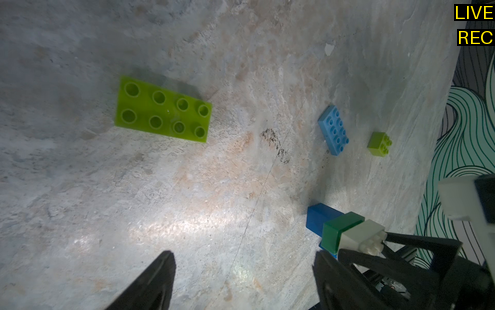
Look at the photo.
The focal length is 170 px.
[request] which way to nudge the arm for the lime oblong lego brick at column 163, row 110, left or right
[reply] left
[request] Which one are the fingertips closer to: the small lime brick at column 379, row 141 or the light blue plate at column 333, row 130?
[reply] the light blue plate
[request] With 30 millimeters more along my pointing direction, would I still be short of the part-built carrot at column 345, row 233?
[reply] yes
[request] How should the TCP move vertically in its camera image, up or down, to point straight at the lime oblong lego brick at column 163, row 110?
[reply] up
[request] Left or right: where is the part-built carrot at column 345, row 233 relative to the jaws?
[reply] right
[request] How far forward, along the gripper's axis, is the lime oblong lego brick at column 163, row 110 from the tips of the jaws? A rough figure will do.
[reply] about 67 millimeters
